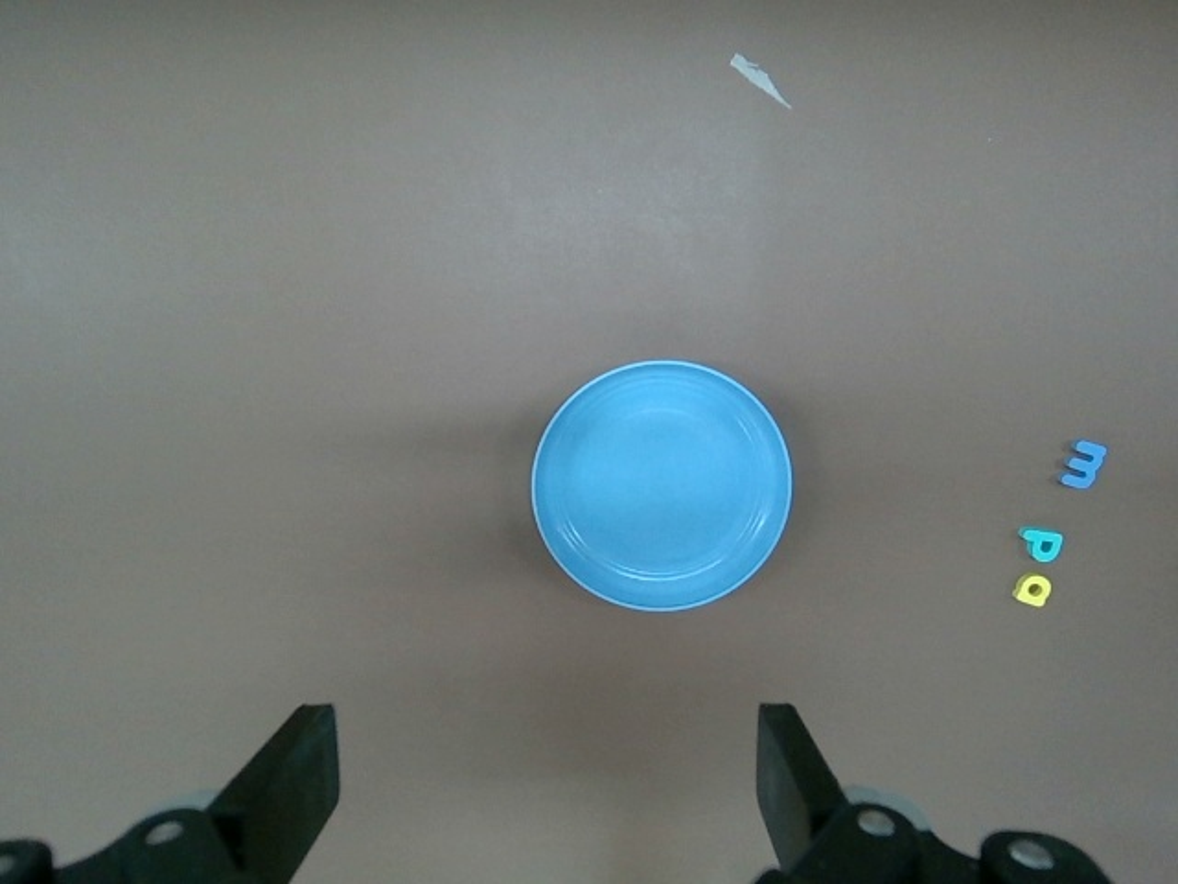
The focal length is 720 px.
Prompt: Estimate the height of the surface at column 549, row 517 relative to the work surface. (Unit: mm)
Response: 20 mm

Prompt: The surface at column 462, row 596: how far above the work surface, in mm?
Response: 0 mm

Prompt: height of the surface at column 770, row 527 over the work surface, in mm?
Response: 21 mm

